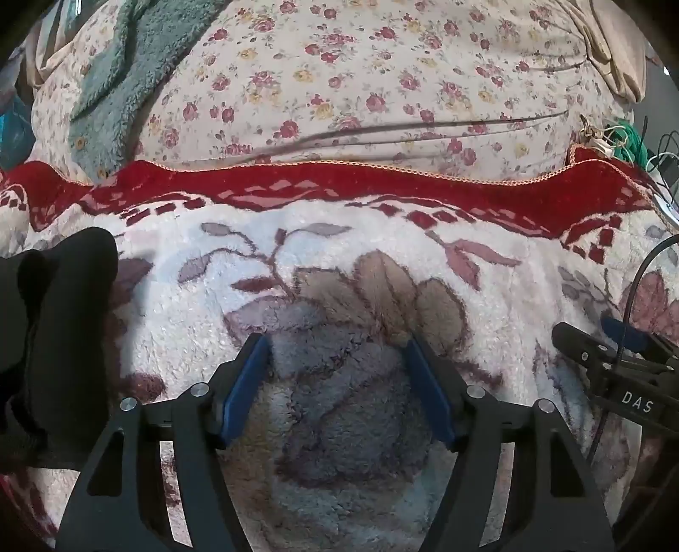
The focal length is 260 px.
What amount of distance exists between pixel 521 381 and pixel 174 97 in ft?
1.654

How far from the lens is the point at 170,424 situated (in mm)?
60

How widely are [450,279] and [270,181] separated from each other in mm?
207

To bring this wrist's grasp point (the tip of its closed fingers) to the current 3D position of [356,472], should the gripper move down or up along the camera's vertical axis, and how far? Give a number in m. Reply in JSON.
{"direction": "down", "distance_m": 0.036}

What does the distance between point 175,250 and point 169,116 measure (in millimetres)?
283

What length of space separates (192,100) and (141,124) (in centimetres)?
10.2

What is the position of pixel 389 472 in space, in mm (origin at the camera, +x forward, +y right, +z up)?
(77, 20, -73)

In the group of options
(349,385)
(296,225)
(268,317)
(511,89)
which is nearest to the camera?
(349,385)

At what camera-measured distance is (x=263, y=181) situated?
0.265 metres

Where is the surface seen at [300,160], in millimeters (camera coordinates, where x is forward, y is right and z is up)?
(319, -47, 155)

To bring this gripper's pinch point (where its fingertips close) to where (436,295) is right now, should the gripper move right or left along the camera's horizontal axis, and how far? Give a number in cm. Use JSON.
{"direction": "right", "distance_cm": 5.9}

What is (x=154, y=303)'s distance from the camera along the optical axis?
0.131m

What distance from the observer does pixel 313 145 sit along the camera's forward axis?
30.7 centimetres

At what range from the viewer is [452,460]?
0.082m

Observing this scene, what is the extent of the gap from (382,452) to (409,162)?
1.091 ft

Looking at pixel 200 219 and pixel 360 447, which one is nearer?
pixel 360 447

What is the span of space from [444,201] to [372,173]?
0.304ft

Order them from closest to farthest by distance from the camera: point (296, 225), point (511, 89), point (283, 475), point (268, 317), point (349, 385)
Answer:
point (283, 475), point (349, 385), point (268, 317), point (296, 225), point (511, 89)

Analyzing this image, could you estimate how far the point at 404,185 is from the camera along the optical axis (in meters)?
0.275

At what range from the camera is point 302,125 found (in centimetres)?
29.2

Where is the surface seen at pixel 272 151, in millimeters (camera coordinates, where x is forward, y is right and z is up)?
(310, -84, 167)

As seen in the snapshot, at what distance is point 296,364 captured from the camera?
0.359 feet

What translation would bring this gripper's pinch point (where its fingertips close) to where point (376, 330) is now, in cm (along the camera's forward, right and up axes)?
(-1.0, 1.9, 1.0)

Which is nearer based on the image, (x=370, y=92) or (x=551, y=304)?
(x=551, y=304)

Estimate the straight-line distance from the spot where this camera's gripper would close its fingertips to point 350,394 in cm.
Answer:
3.5

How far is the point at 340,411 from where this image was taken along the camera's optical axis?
9.4 cm

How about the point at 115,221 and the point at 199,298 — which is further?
the point at 115,221
